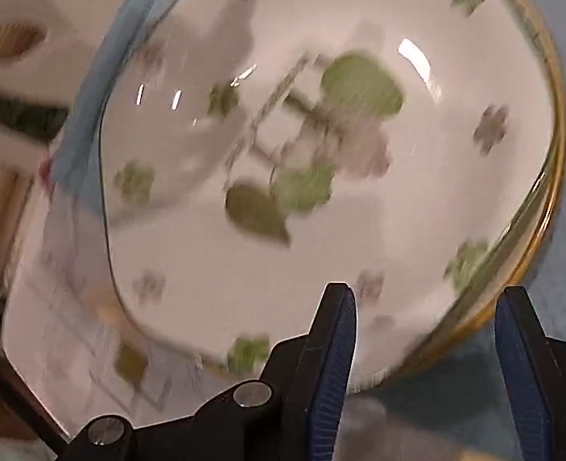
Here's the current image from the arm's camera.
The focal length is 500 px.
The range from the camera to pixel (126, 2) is 264 millimeters.
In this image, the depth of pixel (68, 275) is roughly 262 millimeters.
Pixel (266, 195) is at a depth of 195 millimeters.
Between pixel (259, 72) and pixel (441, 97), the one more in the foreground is pixel (441, 97).
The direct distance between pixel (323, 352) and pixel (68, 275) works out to 212 millimeters.
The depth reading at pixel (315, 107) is 190 millimeters.
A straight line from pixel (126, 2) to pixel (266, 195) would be 163 millimeters long.
